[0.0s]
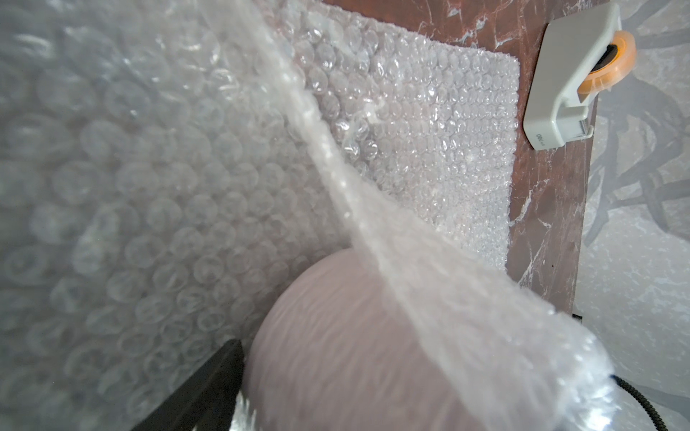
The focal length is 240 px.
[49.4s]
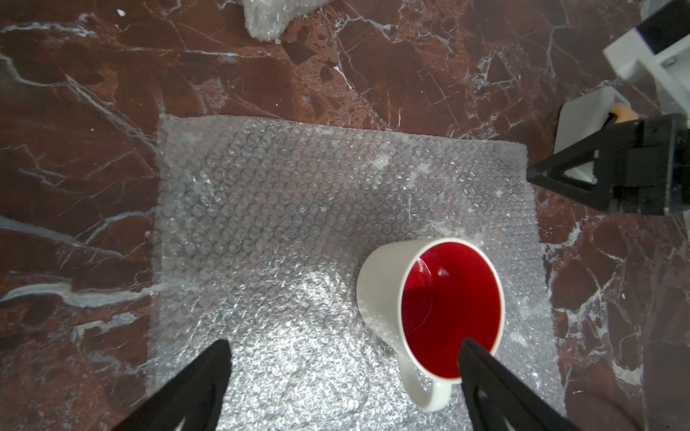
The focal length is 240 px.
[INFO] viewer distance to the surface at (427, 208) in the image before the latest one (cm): 16.3
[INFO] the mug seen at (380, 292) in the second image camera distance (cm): 17.5
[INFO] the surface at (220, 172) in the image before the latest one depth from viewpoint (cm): 8.9
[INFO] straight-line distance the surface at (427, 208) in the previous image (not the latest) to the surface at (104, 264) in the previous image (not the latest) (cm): 15.9
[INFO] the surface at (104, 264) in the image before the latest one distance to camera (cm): 7.4
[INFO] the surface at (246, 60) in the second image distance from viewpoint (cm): 22.2
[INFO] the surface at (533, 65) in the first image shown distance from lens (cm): 24.2
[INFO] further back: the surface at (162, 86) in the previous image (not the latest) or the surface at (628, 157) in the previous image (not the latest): surface at (628, 157) in the previous image (not the latest)
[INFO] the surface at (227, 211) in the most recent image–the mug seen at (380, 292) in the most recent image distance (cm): 13.7
